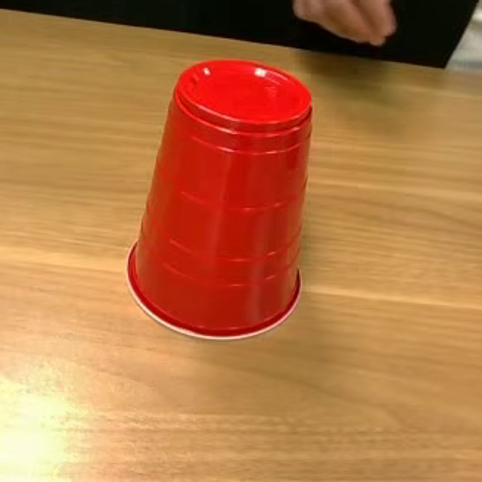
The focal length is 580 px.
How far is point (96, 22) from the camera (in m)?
0.59
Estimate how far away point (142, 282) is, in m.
0.29
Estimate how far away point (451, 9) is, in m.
0.61
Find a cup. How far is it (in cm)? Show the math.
Location: (214, 255)
Opposite edges: (210, 336), (228, 61)
Size in the image = sqrt((228 - 210)^2 + (336 - 61)^2) = 276 px
Real size ≈ 13.2 cm
Distance from the camera = focal length * real size / size in the image = 580 * 13.2 / 276 = 27.7 cm
